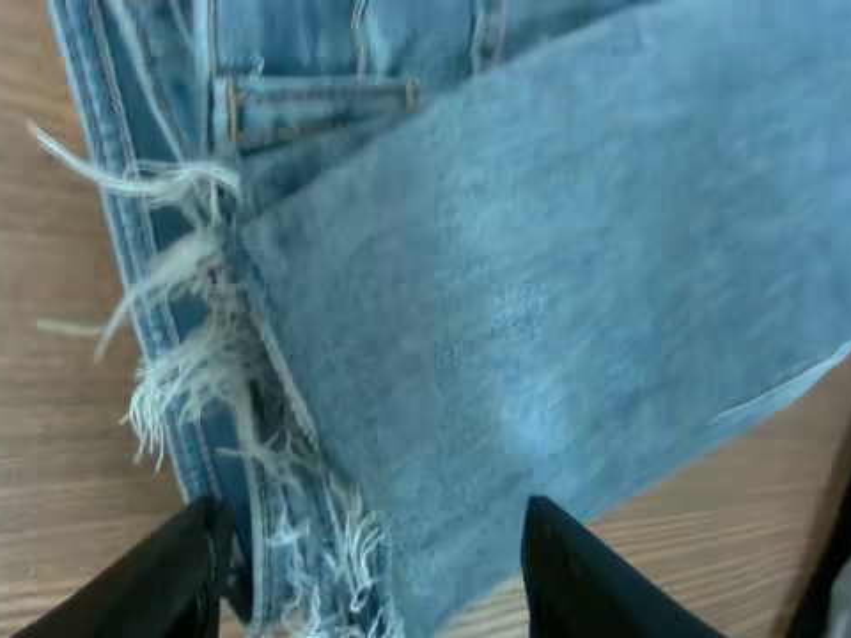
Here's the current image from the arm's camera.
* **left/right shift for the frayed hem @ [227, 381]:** 3.9 centimeters left
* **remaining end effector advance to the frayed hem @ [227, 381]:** 5.6 centimeters
